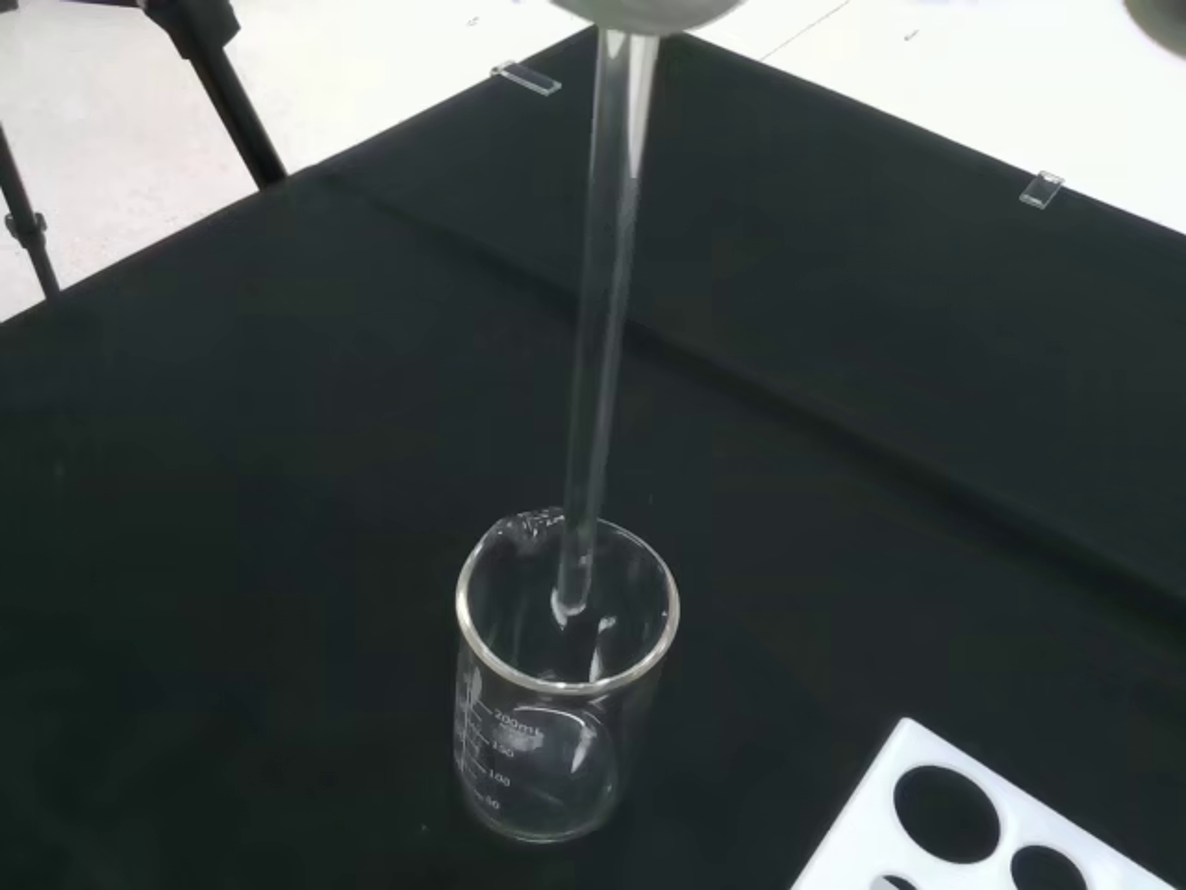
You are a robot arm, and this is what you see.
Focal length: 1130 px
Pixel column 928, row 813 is 0.080 m above the table.
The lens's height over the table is 0.363 m.
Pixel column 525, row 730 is 0.070 m above the table.
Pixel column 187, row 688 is 0.000 m above the table.
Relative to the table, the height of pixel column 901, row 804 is 0.081 m.
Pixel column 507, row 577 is 0.082 m above the table.
